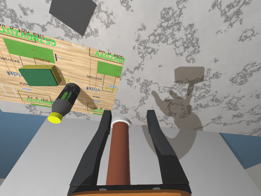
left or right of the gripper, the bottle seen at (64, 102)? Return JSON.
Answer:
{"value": "left"}
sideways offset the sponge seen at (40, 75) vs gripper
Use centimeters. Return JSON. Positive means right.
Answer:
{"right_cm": -24.9}
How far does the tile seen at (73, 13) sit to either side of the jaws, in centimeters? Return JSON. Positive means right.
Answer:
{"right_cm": -12.2}
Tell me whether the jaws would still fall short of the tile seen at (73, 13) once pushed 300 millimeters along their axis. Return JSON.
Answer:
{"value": false}
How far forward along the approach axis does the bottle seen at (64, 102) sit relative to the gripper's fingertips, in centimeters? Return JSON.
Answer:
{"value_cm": 12.7}
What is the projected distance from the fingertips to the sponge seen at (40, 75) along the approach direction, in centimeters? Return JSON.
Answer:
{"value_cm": 18.8}
